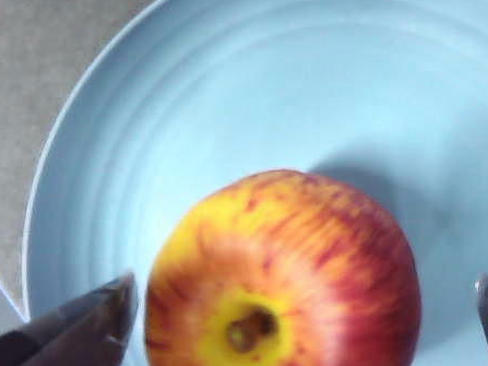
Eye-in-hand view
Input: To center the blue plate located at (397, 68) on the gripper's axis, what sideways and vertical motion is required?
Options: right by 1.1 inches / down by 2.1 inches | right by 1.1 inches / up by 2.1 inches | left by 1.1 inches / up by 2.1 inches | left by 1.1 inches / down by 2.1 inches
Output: right by 1.1 inches / up by 2.1 inches
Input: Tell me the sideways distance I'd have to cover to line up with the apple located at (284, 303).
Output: Left by 0.2 inches.
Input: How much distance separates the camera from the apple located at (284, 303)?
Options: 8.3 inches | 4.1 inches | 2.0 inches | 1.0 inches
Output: 4.1 inches
